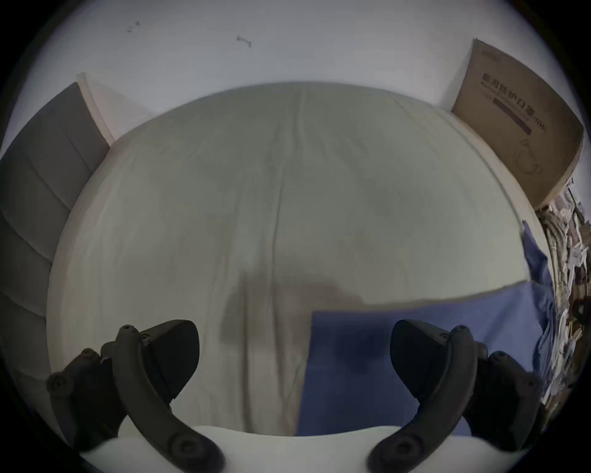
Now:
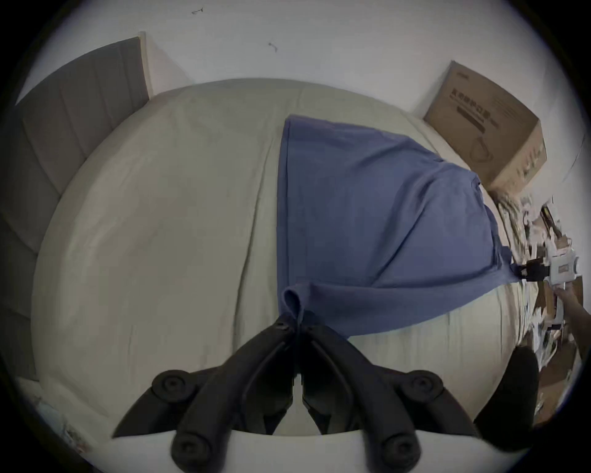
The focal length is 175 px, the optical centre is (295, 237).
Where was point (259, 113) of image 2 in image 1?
[215, 198]
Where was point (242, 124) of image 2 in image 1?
[178, 261]
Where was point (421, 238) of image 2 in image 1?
out of view
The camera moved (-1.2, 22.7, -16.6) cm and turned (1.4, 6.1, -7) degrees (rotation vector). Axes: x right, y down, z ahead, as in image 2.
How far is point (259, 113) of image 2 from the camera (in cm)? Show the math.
Same point in image 1: (215, 198)
Lens distortion: too large to triangulate
Estimated depth ≈ 31.8 cm
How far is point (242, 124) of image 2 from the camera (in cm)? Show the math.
Same point in image 1: (178, 261)
Lens distortion: too large to triangulate
Estimated depth ≈ 28.2 cm
